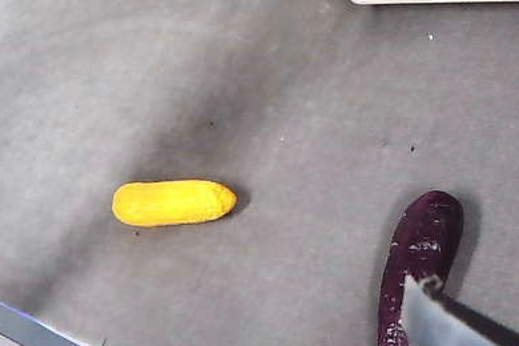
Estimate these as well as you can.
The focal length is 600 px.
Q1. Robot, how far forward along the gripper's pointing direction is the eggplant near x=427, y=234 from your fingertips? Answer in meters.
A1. Looks like 0.272 meters.

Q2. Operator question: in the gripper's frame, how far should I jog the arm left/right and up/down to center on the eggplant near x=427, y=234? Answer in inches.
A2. Aligning the claw with the eggplant near x=427, y=234 in gripper coordinates takes 6.3 inches right and 4.8 inches down.

